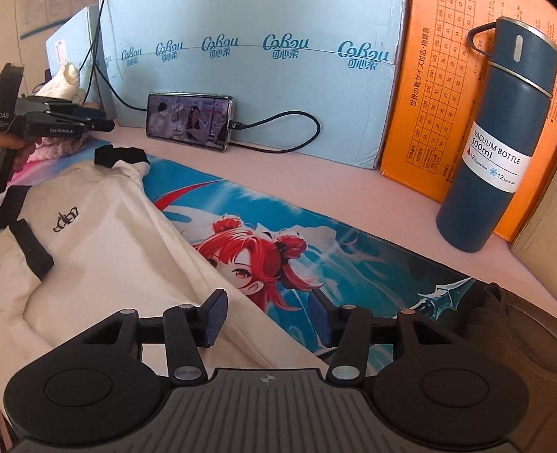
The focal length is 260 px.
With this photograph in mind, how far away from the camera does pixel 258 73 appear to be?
290 mm

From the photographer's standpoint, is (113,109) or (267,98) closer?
(267,98)

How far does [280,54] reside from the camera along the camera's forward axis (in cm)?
26.6

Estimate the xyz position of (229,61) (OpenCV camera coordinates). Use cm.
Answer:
(-5.9, -20.9, 28.9)

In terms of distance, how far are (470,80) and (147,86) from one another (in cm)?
44.4

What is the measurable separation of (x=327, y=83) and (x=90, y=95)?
491 mm

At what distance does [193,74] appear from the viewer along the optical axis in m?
0.317

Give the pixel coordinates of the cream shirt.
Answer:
(106, 243)

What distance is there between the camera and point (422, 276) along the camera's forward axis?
0.202 m

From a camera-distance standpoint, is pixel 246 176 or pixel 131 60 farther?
pixel 131 60

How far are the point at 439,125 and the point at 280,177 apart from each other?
0.192m

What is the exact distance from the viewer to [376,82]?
0.822 feet

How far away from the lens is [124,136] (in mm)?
398

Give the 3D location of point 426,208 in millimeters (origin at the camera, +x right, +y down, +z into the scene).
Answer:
(170, -21, 276)

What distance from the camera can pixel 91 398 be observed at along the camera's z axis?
0.039 m

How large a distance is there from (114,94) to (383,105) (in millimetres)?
450

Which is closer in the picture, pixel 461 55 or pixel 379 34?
pixel 461 55

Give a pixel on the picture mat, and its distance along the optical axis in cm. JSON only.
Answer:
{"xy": [311, 250], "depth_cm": 22.0}

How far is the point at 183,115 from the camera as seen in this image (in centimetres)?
34.4
